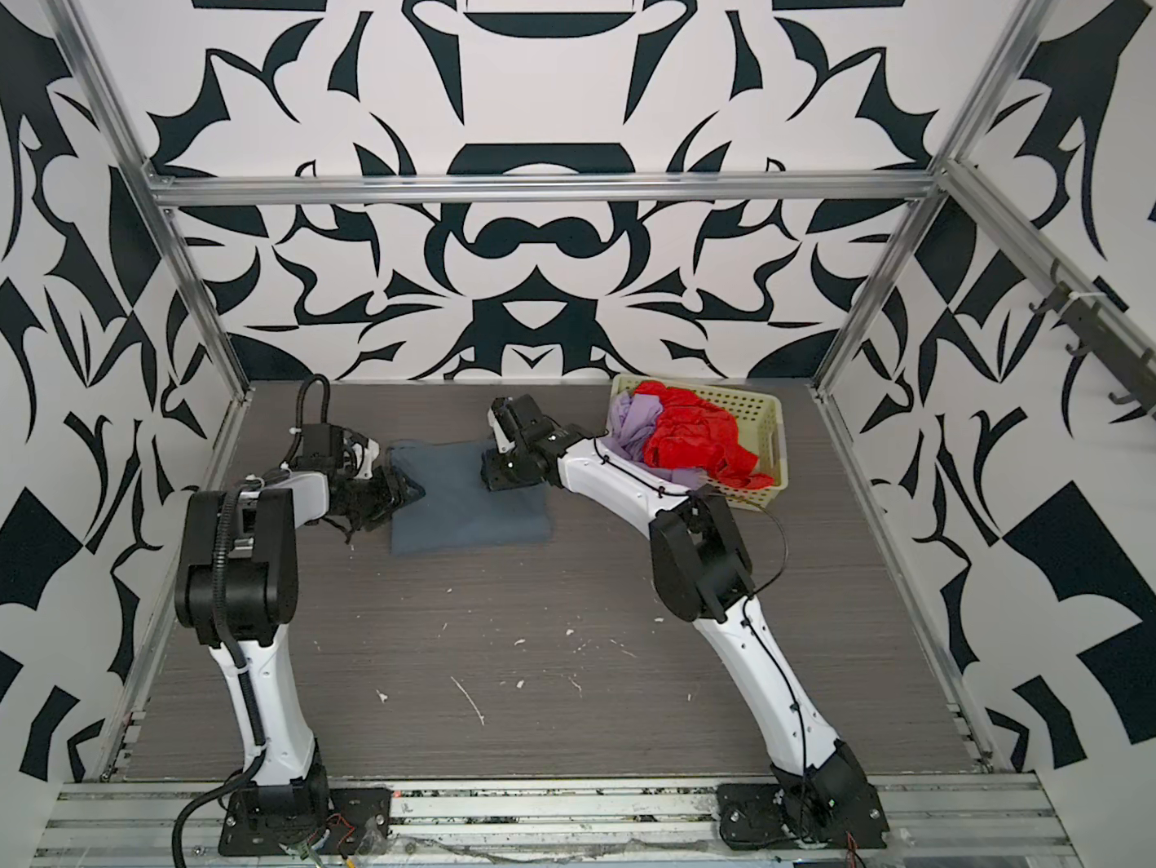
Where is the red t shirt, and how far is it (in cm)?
(690, 433), 100.3 cm
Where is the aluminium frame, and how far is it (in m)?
(125, 820), 0.765 m
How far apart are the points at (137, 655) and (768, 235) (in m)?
1.21
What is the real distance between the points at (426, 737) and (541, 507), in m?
0.39
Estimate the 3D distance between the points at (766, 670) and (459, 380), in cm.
80.9
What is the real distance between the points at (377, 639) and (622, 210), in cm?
77.5
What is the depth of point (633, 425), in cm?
106.9
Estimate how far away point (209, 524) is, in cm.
56.9
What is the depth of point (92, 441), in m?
0.85
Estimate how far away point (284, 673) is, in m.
0.63
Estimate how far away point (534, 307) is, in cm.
114.7
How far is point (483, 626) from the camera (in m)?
0.92
